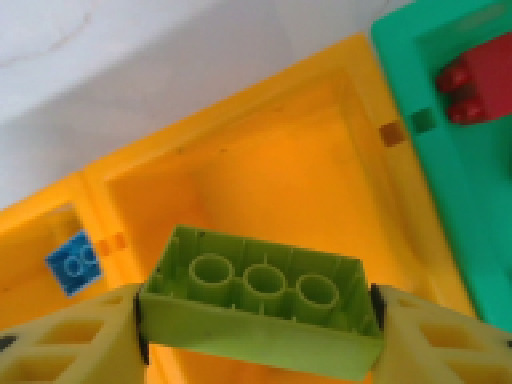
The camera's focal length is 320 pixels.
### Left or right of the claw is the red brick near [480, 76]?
Right

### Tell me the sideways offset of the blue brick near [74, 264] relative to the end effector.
Left 12.0 centimeters

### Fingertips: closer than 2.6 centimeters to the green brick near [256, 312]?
Yes

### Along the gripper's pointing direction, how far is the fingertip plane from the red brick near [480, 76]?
About 6.9 centimeters

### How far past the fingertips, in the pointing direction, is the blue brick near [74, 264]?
About 9.1 centimeters

